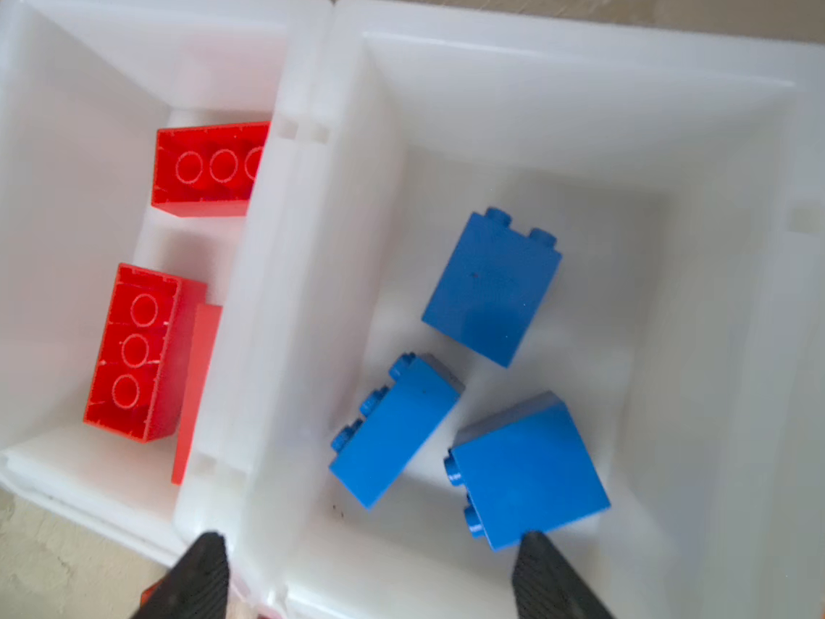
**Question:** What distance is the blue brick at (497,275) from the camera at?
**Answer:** About 15.9 centimeters.

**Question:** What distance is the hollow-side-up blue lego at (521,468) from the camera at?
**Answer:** About 15.2 centimeters.

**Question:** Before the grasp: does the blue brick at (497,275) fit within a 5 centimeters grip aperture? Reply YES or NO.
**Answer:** YES

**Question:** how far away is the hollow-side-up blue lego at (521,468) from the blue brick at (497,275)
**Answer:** They're about 5.7 centimeters apart.

